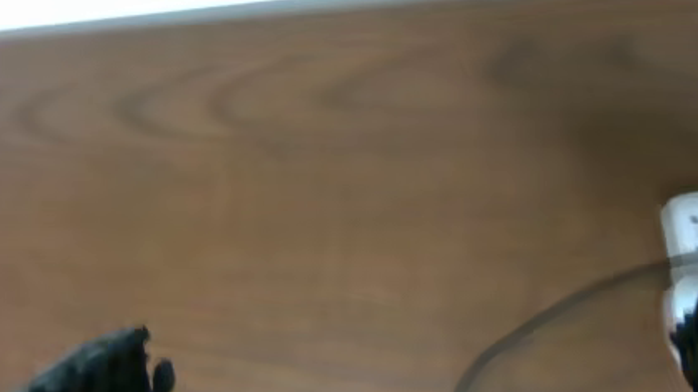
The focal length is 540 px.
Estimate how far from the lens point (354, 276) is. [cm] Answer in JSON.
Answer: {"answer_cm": 40.3}
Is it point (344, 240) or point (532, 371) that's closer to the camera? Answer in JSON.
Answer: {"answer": "point (532, 371)"}
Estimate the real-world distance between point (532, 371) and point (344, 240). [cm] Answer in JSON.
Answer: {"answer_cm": 16.1}
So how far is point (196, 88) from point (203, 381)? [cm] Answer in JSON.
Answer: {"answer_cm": 25.2}
